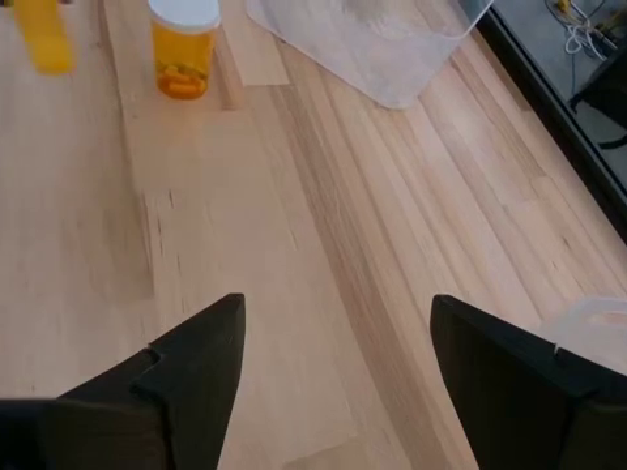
How far does the camera sit from the point at (609, 88)? [inches] -> 74.4 inches
Relative to the point at (195, 337), how far back does the point at (538, 221) sit? [inches] -> 11.0 inches
From where this photo was taken, how far away is the point at (81, 206)? [inches] -> 10.0 inches
For my depth test, please say which of the point at (544, 354) and the point at (393, 377) is the farther object. -> The point at (393, 377)
Camera distance of the point at (609, 176)? [inches] -> 15.2 inches
Distance between the point at (609, 88) and the point at (81, 206) please
[inches] -> 89.6 inches
I want to know how far the point at (538, 221) is from the point at (609, 176). [inches] -> 3.6 inches
